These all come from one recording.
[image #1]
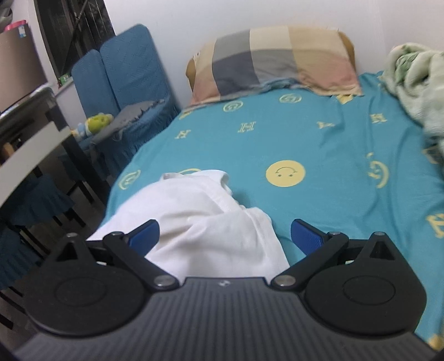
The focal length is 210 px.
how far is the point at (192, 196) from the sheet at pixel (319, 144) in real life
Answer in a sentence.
The sheet at pixel (319, 144) and the point at (192, 196) sit about 29.2 centimetres from each other.

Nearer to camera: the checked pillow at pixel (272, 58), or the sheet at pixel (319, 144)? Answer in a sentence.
Of the two, the checked pillow at pixel (272, 58) and the sheet at pixel (319, 144), the one nearest the camera is the sheet.

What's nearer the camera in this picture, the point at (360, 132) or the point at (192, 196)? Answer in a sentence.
The point at (360, 132) and the point at (192, 196) differ in depth, and the closer of them is the point at (192, 196).

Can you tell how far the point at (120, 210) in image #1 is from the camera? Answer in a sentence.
The point at (120, 210) in image #1 appears at a camera distance of 23.2 centimetres.

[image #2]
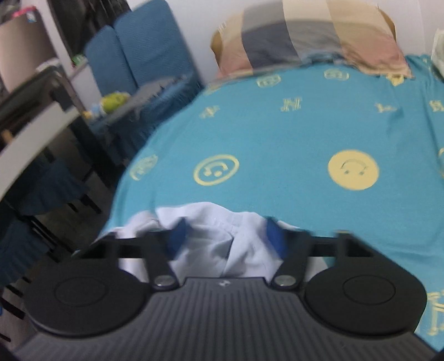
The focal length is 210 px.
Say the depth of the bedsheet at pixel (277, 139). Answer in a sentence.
From where the picture was taken, the bedsheet at pixel (277, 139) is about 32.4 centimetres away.

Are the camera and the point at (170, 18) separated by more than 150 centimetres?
no

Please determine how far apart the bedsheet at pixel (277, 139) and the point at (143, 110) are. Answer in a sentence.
A straight line from the bedsheet at pixel (277, 139) to the point at (143, 110) would be 63.8 centimetres long.

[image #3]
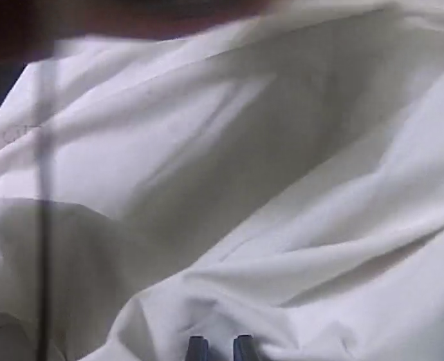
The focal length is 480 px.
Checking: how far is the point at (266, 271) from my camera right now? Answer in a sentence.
From where the picture was taken, the point at (266, 271) is about 15.9 centimetres away.

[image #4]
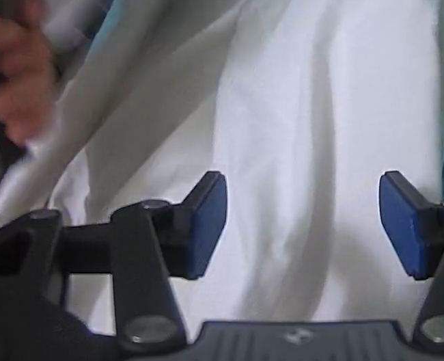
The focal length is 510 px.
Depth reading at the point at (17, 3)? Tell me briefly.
The depth of the point at (17, 3) is 23.3 centimetres.

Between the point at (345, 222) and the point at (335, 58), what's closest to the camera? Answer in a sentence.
Between the point at (335, 58) and the point at (345, 222), the nearer to the camera turns out to be the point at (345, 222).

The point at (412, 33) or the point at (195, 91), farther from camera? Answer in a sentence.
Ranking the point at (412, 33) and the point at (195, 91) by depth, the farther comes out as the point at (195, 91).

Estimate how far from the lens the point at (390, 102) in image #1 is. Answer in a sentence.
The estimated depth of the point at (390, 102) in image #1 from the camera is 43.2 centimetres.

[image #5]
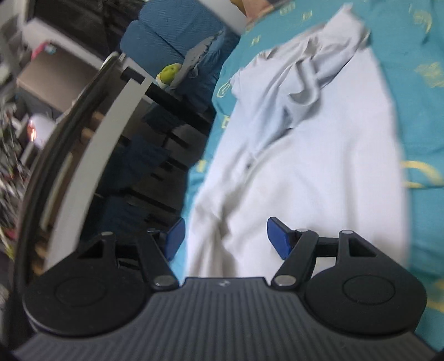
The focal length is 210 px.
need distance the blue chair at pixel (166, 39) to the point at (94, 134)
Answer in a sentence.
A string stretched from the blue chair at pixel (166, 39) to the point at (94, 134) would measure 91.8 centimetres.

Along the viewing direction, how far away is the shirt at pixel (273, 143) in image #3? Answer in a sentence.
The distance from the camera to the shirt at pixel (273, 143) in image #3 comes out to 24.8 centimetres.

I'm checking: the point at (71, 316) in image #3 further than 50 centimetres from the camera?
no

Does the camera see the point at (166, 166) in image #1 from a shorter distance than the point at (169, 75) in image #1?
yes

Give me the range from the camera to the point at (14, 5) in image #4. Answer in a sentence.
The camera is separated from the point at (14, 5) in image #4 by 23.2 centimetres.

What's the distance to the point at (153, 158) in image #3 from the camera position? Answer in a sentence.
The depth of the point at (153, 158) in image #3 is 25.7 centimetres.

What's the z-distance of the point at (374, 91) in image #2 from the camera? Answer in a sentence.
The distance from the camera to the point at (374, 91) in image #2 is 35.6 centimetres.

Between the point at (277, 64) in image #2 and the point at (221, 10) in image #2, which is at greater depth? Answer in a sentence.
Comparing the point at (221, 10) in image #2 and the point at (277, 64) in image #2, the more distant object is the point at (221, 10) in image #2.

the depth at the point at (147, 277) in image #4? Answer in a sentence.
The range from the camera to the point at (147, 277) in image #4 is 7.7 centimetres.

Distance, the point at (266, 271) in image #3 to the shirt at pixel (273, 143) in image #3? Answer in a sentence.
The shirt at pixel (273, 143) in image #3 lies at a distance from the point at (266, 271) in image #3 of about 10.3 centimetres.

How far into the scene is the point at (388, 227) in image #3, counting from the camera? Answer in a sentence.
Relative to the camera, the point at (388, 227) in image #3 sits at a depth of 19.0 centimetres.

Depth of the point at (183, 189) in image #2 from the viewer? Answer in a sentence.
Seen from the camera, the point at (183, 189) in image #2 lies at a depth of 31.5 centimetres.

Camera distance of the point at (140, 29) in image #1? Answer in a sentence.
Measured from the camera, the point at (140, 29) in image #1 is 90.1 centimetres away.

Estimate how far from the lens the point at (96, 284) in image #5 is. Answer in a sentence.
The distance between the lens and the point at (96, 284) in image #5 is 4.7 centimetres.

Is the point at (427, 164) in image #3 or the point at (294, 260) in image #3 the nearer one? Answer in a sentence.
Comparing the point at (427, 164) in image #3 with the point at (294, 260) in image #3, the nearer to the camera is the point at (294, 260) in image #3.

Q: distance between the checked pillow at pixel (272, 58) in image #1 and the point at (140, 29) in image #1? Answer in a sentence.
The point at (140, 29) in image #1 lies at a distance from the checked pillow at pixel (272, 58) in image #1 of about 79.9 centimetres.

